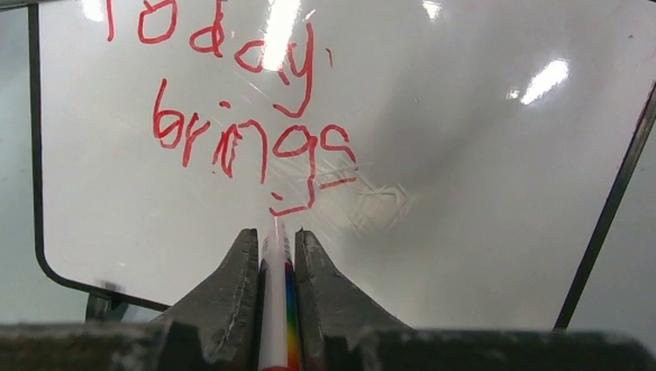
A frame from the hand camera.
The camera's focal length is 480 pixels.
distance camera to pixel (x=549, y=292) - 0.248 metres.
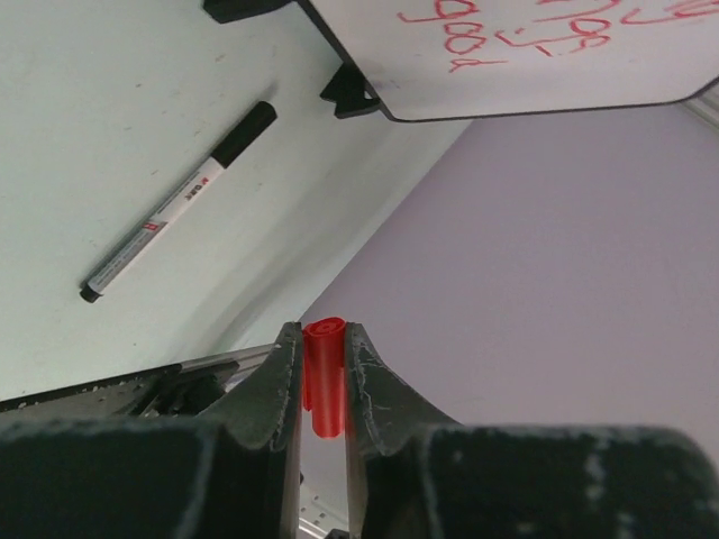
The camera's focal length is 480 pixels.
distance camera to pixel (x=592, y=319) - 0.775 metres.
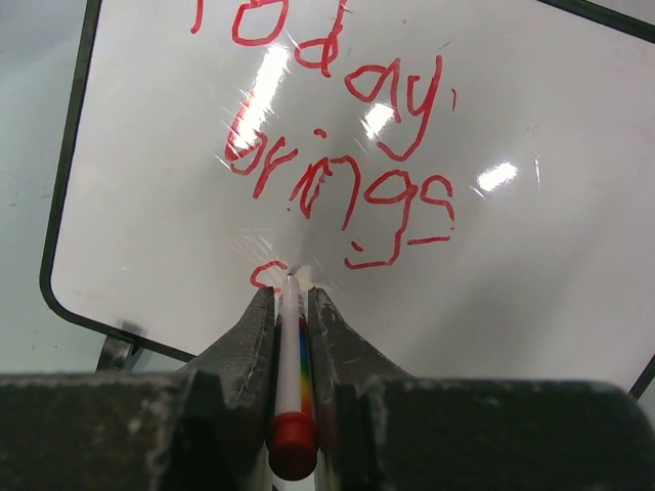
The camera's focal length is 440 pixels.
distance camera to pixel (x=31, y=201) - 0.262 metres.
